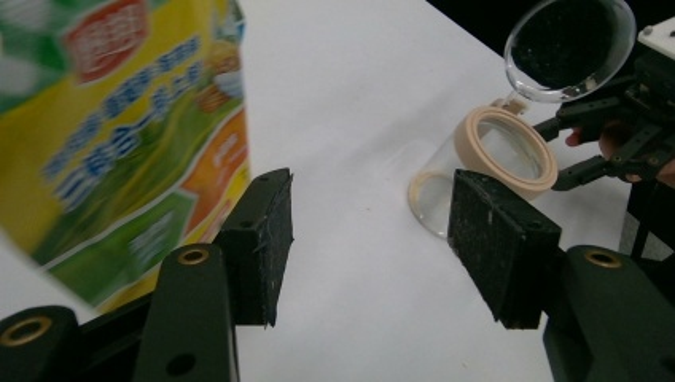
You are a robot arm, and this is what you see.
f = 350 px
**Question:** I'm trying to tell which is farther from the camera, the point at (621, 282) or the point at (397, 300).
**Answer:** point at (397, 300)

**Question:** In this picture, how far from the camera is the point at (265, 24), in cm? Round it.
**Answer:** 39

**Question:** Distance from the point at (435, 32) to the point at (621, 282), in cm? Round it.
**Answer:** 52

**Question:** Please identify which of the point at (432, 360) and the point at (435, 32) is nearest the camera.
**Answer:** point at (432, 360)

